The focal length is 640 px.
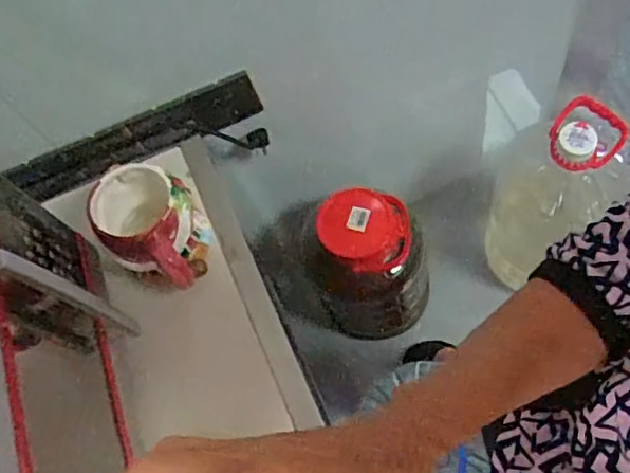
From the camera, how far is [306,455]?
0.873ft

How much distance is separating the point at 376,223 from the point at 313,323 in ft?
1.044

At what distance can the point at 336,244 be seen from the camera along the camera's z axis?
3.364ft

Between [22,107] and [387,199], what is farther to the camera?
[387,199]

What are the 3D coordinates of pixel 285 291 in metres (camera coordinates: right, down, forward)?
(-0.052, 0.107, 1.258)

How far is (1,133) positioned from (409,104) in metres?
0.779

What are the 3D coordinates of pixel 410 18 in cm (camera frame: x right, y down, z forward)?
(16.2, -36.3, 107.6)

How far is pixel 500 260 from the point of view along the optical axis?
119.1 cm

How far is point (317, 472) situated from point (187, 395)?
1.935 feet

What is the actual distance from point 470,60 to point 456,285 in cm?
44.9

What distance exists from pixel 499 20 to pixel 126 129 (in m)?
0.663

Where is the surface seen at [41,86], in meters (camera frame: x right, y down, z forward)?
(-0.305, -0.170, 0.805)

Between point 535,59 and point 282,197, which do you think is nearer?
point 282,197

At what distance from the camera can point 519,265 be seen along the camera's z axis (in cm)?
118.7

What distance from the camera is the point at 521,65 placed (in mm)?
1335

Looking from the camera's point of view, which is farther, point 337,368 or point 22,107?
point 337,368

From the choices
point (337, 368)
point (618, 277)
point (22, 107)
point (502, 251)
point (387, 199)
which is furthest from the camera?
point (337, 368)

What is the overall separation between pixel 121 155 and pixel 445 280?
68.2 centimetres

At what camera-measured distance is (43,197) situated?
0.918 m

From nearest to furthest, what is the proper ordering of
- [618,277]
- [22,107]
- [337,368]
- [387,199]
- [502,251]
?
1. [618,277]
2. [22,107]
3. [387,199]
4. [502,251]
5. [337,368]

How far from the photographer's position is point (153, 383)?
2.641 ft

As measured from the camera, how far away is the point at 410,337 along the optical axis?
4.259 feet

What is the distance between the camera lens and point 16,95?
0.801 meters
